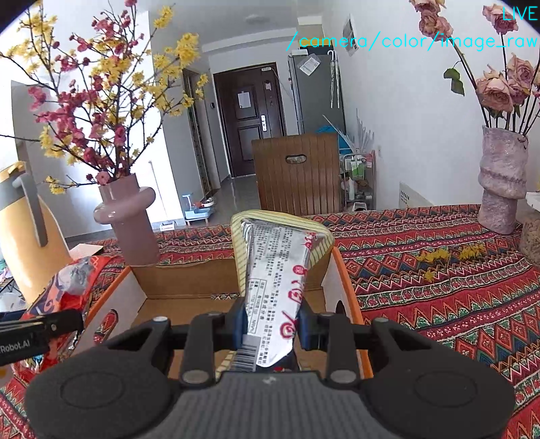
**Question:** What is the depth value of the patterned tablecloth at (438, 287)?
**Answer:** Approx. 31.1 centimetres

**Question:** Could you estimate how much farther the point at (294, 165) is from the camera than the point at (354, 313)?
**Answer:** Approx. 86.1 centimetres

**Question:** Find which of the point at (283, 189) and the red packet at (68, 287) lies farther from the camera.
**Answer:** The point at (283, 189)

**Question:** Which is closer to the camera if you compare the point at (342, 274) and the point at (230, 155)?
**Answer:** The point at (342, 274)

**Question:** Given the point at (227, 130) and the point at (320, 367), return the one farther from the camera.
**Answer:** The point at (227, 130)

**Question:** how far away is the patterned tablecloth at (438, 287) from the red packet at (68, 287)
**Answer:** Approx. 45.0 centimetres

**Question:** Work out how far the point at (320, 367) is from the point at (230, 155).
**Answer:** Approx. 477.7 centimetres

